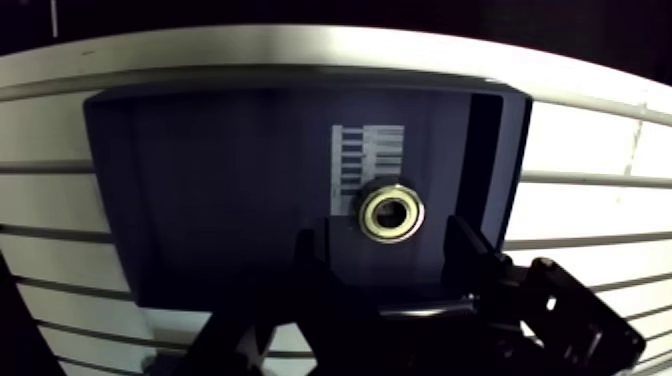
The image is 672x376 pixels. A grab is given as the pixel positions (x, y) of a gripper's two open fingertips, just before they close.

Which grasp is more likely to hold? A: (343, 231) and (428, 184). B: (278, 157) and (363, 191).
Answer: A

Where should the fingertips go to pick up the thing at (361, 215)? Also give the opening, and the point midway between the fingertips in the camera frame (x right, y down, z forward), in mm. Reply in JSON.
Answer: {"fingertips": [[362, 160], [404, 252]], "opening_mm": 63, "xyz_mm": [34, 10, 203]}

